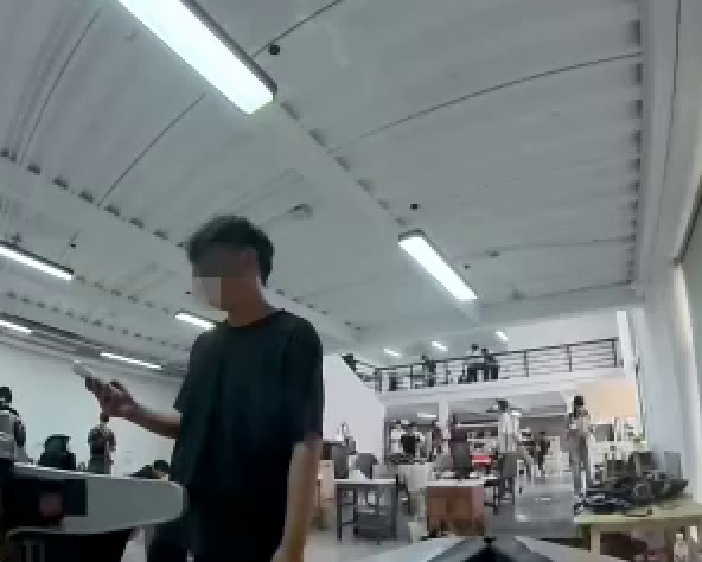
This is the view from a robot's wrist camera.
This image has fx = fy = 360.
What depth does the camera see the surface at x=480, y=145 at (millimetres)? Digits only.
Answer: 2042
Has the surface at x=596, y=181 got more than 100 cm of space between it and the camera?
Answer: Yes.
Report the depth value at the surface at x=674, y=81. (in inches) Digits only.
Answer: 45.1
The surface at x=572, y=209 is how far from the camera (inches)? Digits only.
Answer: 91.6
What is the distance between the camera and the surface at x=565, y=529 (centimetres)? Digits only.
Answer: 252.5
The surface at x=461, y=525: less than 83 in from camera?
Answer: No.
